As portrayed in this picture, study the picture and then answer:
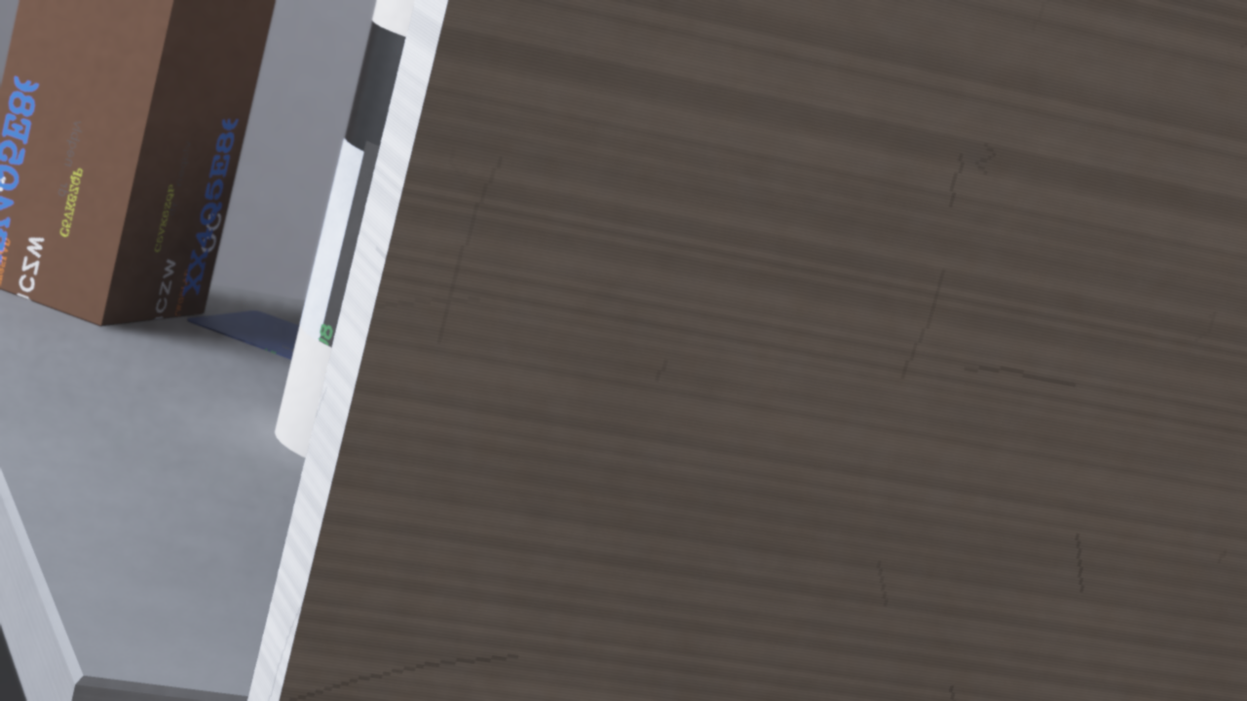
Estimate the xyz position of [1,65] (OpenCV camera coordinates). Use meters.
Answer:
(-0.887, -0.406, 4.248)

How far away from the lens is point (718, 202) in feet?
1.807

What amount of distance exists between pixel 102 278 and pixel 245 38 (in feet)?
0.367

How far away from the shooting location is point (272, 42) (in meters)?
4.199

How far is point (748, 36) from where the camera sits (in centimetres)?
54.4

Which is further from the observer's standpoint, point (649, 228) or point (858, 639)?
point (858, 639)

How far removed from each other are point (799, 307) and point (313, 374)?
487 millimetres

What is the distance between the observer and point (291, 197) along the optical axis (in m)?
4.234

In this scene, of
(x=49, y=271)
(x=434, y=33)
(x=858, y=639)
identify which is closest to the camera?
(x=434, y=33)

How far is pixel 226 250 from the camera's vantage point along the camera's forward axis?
4258mm

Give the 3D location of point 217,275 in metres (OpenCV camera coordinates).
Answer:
(-0.581, -0.108, 4.265)

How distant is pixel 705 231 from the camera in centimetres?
55.1

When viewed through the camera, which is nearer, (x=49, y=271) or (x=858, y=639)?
(x=858, y=639)

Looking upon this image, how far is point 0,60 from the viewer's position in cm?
424.7

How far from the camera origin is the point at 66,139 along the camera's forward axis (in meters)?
1.139

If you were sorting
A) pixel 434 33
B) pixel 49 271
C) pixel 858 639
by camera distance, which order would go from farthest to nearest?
pixel 49 271 → pixel 858 639 → pixel 434 33

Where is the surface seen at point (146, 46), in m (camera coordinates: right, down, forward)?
(-0.179, -0.115, 1.121)

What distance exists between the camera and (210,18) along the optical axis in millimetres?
1141

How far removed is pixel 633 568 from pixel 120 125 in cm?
60.8

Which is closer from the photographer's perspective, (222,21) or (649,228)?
(649,228)

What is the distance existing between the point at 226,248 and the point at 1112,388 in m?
3.732

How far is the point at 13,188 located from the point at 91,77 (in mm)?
56

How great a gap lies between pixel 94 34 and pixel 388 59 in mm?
175
